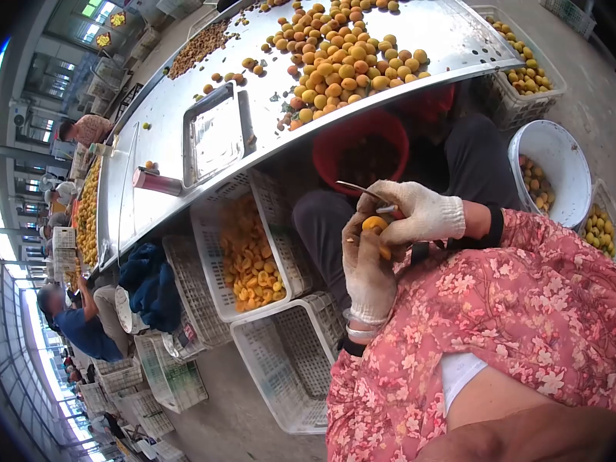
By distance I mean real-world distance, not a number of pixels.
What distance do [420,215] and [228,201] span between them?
89.2cm

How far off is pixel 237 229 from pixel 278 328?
48.6 cm

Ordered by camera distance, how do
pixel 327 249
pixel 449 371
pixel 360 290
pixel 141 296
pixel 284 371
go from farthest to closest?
pixel 284 371 → pixel 141 296 → pixel 327 249 → pixel 360 290 → pixel 449 371

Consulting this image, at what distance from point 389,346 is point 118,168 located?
163.5 cm

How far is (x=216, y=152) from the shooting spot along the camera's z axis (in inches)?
27.59

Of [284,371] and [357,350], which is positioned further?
[284,371]

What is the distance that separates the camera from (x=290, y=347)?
0.966 m

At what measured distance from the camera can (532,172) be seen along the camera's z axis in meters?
0.532

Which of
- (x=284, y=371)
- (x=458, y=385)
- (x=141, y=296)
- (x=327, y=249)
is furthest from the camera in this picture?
(x=284, y=371)

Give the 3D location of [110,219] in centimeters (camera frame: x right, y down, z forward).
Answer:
(-127.4, -7.3, 112.3)

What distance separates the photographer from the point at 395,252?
29.9cm

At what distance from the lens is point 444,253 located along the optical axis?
29.4 centimetres

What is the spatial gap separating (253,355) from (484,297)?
2.710ft

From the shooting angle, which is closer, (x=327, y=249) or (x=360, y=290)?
(x=360, y=290)

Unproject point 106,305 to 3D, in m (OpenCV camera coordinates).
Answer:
(-1.395, 0.510, 1.121)

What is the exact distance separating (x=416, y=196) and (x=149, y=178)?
77.4 centimetres

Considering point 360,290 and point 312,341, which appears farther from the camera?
point 312,341

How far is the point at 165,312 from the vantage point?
75.6 centimetres

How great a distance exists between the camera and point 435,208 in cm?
25.0

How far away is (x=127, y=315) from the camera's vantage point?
1127 millimetres

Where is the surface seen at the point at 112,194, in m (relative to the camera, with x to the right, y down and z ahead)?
(-1.243, -0.227, 1.101)

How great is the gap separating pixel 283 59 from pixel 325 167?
40.5 cm

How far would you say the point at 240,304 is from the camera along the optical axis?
2.965ft
